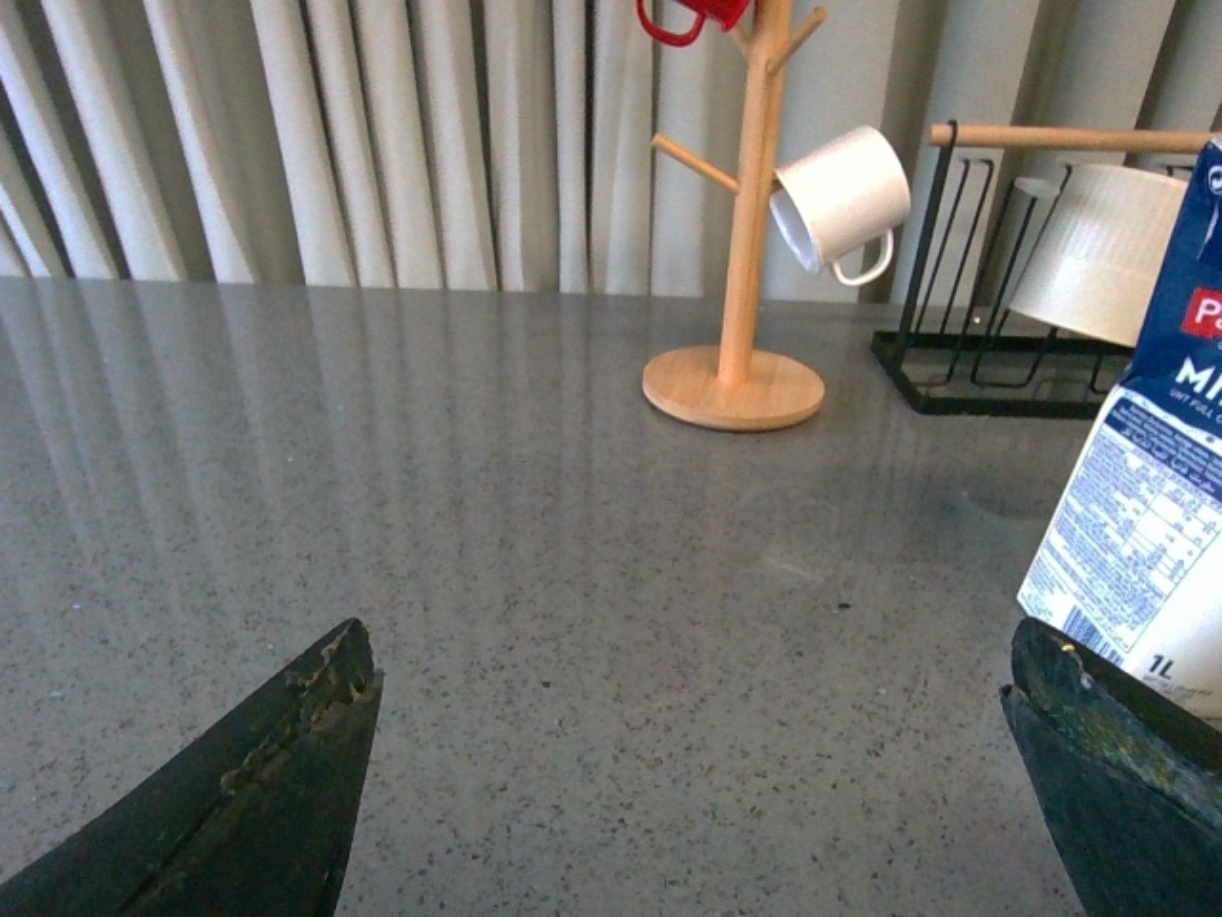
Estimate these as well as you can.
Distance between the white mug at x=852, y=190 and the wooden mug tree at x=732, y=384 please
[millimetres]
around 145 mm
